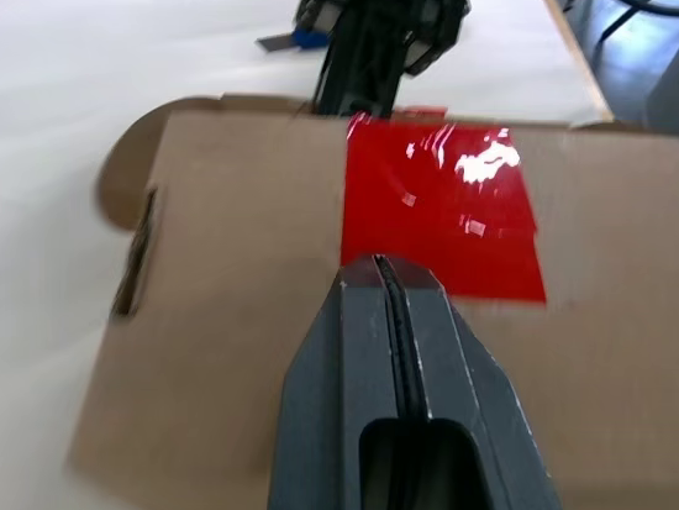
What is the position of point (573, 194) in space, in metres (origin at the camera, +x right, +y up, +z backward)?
(0.060, 0.016, -0.124)

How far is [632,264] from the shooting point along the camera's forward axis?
0.12 m

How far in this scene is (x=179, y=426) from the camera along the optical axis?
0.09 m

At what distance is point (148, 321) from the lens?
0.10 metres

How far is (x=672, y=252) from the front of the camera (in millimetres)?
117

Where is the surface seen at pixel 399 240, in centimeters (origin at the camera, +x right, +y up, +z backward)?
(1.4, 0.3, -11.1)

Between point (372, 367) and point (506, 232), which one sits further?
point (506, 232)

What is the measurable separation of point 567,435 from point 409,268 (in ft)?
0.15

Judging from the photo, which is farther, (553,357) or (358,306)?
(553,357)

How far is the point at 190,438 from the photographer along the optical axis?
0.09 metres

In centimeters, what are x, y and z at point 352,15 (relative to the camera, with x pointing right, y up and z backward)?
(0.5, 8.5, -16.9)

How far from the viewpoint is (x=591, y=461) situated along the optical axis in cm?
9.1

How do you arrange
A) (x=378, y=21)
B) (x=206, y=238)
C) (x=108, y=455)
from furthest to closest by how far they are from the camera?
(x=378, y=21), (x=206, y=238), (x=108, y=455)

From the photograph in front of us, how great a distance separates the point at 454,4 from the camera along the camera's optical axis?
0.17 metres

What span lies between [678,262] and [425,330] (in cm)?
8.6

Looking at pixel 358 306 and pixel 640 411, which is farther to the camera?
pixel 640 411

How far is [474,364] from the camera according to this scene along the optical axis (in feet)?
0.21

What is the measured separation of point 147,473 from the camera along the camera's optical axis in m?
0.09

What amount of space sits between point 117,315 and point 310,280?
1.59 inches

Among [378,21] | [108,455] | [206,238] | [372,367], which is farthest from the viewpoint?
[378,21]

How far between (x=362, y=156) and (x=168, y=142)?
1.99 inches

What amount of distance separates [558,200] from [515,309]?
3.5cm

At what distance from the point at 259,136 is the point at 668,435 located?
11.4 cm
